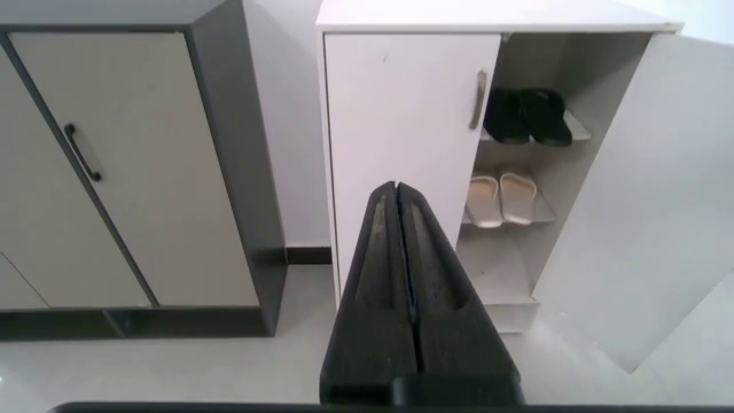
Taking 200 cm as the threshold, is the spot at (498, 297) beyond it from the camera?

No.

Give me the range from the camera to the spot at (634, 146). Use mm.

Looks like 623 mm.

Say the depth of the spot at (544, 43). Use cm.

Looks like 78.7 cm.

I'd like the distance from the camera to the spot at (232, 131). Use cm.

Approximately 68.3 cm.

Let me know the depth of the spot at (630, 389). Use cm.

93.5 cm or so.

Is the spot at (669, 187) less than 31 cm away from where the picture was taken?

No.

